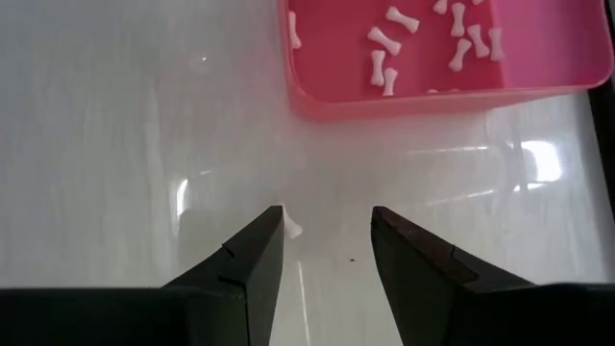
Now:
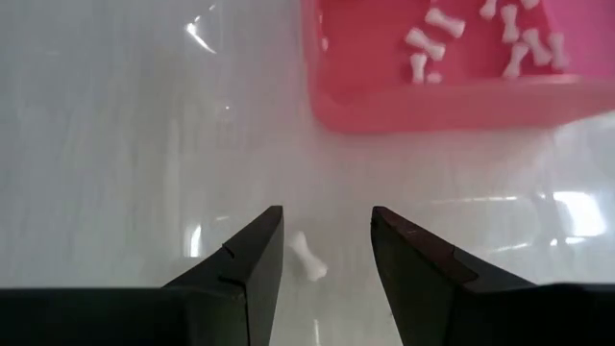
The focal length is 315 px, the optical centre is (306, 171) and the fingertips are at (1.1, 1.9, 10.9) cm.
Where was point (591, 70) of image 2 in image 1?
[525, 70]
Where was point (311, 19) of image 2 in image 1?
[284, 19]
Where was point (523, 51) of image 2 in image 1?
[466, 46]
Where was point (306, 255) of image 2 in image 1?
[288, 222]
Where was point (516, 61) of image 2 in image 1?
[460, 55]
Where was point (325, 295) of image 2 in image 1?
[304, 246]
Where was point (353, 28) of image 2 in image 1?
[322, 26]
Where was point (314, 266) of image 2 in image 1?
[294, 229]
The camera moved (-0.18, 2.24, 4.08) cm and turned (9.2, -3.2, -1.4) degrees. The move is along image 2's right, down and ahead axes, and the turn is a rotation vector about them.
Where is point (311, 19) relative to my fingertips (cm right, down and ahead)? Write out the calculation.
Same point in image 1: (284, 19)
Lens distortion: small
Without the rotation = (284, 19) rotated by (-9.2, 3.2, 1.4) degrees = (305, 77)
Shift in y = 77 − 19 = 58 px
Pixels from centre = 77 − 171 = -94 px
Depth = (focal length × move down − pixels from centre × move ahead) / shift = (315 × 2.24 − (-94) × 4.08) / 58 = (705.6 − (-383.52)) / 58 = 1089.12 / 58 = 18.8 cm
Right of the camera = (x − centre x) × depth / focal length = (311 − 306) × 18.8 / 315 = 0.3 cm
Down from the camera = (y − centre y) × depth / focal length = (19 − 171) × 18.8 / 315 = -9.1 cm
From the fingertips = (right, down, depth) − fingertips = (0.3, -9.1, 18.8) − (1.1, 1.9, 10.9) = (-0.8, -11.0, 7.9) cm
Between the fingers? no
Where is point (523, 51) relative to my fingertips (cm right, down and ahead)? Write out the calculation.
Same point in image 1: (466, 46)
Lens distortion: small
Without the rotation = (466, 46) rotated by (-9.2, 3.2, 1.4) degrees = (483, 103)
Shift in y = 103 − 51 = 52 px
Pixels from centre = 103 − 171 = -68 px
Depth = (focal length × move down − pixels from centre × move ahead) / shift = (315 × 2.24 − (-68) × 4.08) / 52 = (705.6 − (-277.44)) / 52 = 983.04 / 52 = 18.9 cm
Right of the camera ≈ 13.2 cm
Down from the camera ≈ -7.3 cm
From the fingertips = (right, down, depth) − fingertips = (13.2, -7.3, 18.9) − (1.1, 1.9, 10.9) = (12.1, -9.2, 8.0) cm
Between the fingers? no
